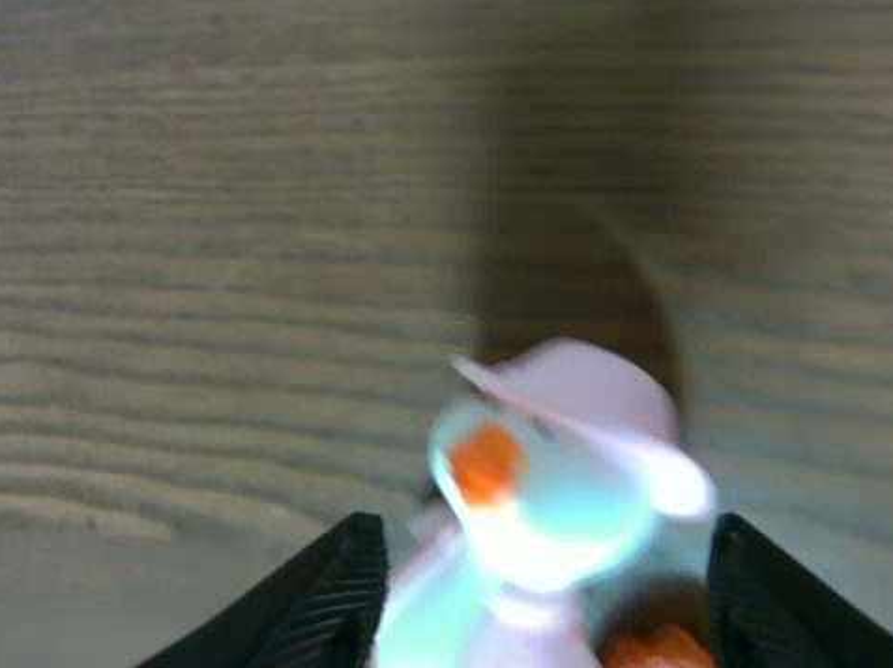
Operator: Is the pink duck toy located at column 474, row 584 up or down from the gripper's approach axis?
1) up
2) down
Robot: 2)
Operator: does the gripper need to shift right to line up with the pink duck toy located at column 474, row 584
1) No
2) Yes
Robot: 1)
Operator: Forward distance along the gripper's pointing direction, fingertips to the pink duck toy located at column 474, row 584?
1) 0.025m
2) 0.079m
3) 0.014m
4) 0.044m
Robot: 4)
